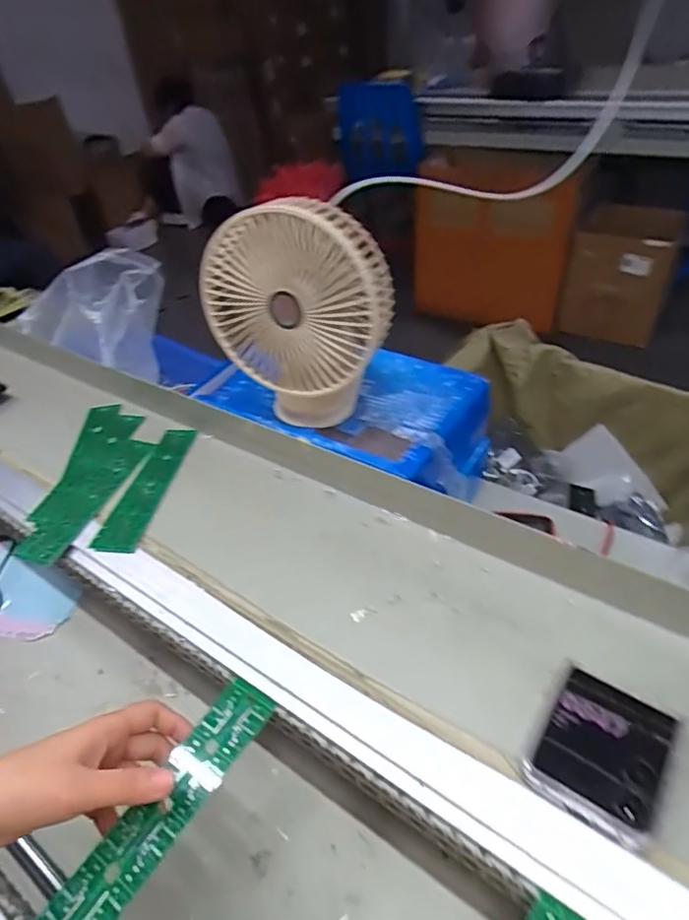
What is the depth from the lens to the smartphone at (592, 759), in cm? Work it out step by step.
Edge pixels: (525, 756), (656, 822)
True size parallel to the image plane ≈ 9.3 cm
Size in the image = √((656 - 525)² + (822 - 756)²) = 147 px
Focal length ≈ 550 px
Distance from the camera = focal length × true size / size in the image = 550 × 9.3 / 147 = 34.8 cm
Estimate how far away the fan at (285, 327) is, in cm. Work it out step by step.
Edge pixels: (296, 197), (297, 427)
True size parallel to the image plane ≈ 21.5 cm
Size in the image = √((297 - 296)² + (427 - 197)²) = 230 px
Distance from the camera = focal length × true size / size in the image = 550 × 21.5 / 230 = 51.4 cm
